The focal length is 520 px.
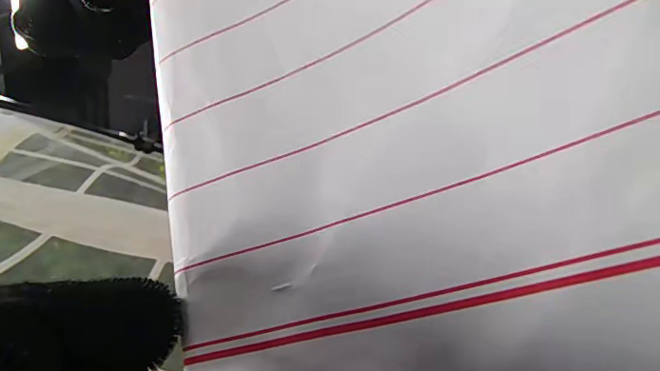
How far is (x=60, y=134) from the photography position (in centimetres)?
103.5

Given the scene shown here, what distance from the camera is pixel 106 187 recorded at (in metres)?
0.905

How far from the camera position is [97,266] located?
707 millimetres

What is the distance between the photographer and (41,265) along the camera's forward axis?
2.205 feet

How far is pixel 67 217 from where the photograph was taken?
30.95 inches

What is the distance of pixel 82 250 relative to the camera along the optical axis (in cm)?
72.7

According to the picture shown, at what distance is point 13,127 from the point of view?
99.4 cm

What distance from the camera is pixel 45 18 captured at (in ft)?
0.615

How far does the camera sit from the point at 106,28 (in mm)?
191

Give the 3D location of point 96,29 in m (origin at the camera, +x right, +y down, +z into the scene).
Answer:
(-0.085, -0.057, 0.190)
